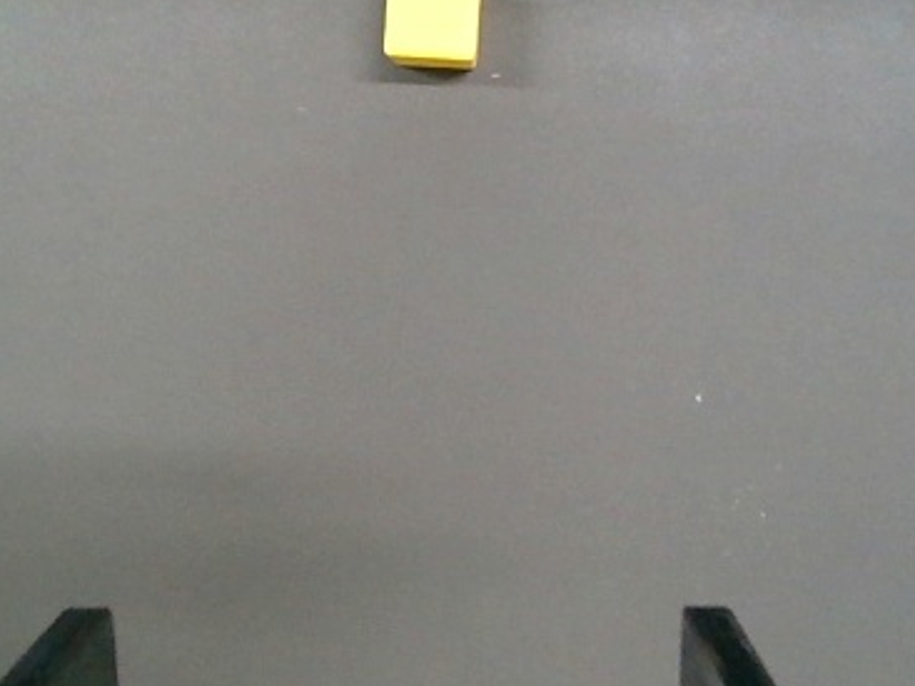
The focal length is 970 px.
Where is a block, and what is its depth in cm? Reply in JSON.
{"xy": [437, 13], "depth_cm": 52.8}
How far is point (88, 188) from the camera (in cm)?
60.2
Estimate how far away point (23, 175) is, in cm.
60.3
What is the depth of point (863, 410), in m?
0.59
